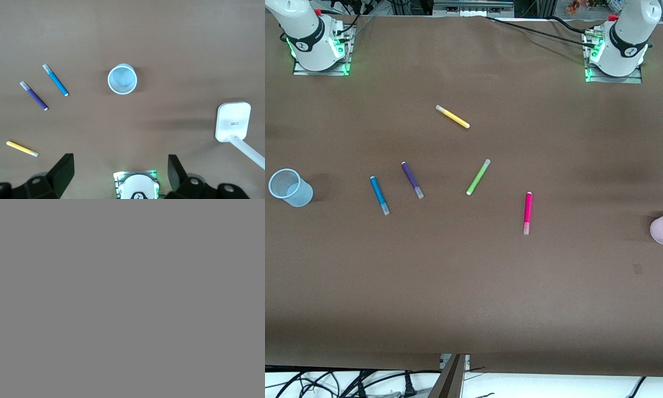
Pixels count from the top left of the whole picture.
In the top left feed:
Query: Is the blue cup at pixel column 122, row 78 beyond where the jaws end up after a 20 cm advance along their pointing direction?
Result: yes
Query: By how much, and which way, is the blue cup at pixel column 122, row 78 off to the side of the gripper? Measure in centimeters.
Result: 2.4 to the left
